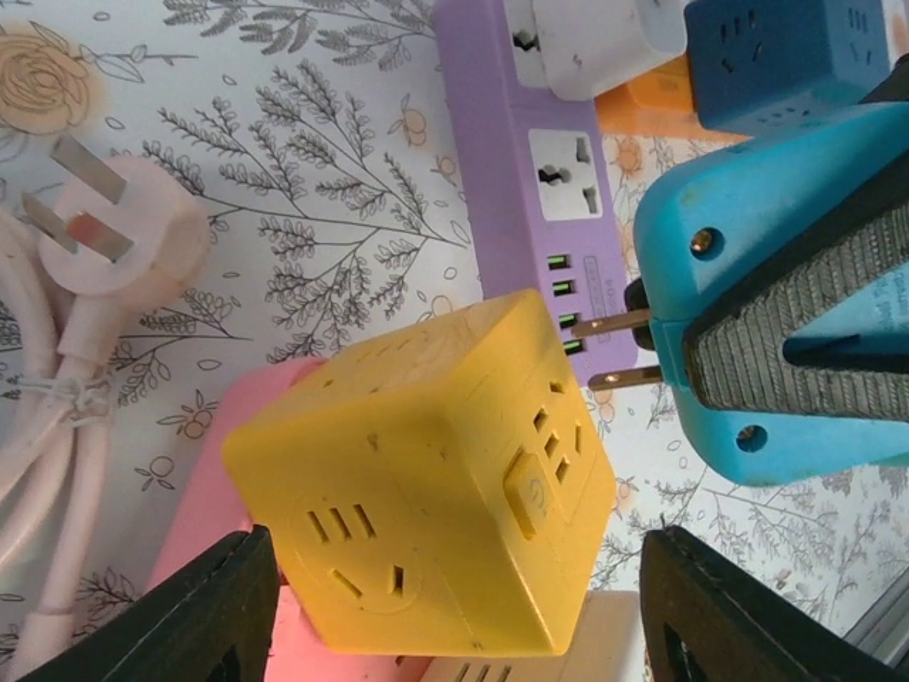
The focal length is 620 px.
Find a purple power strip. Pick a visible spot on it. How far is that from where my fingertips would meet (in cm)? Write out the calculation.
Where the fingertips would meet: pixel (457, 561), depth ≈ 9.5 cm
Purple power strip: pixel (557, 256), depth ≈ 22.3 cm
Ahead = object depth - fingertip depth = 22.3 - 9.5 = 12.8 cm
Right of the fingertips ≈ 3.9 cm
Down from the fingertips ≈ -6.4 cm
Distance = √(ahead² + right² + down²) = √(12.8² + 3.9² + (-6.4)²) = 14.8 cm
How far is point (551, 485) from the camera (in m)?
0.126
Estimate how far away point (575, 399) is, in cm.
14.7
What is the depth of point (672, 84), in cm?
27.5
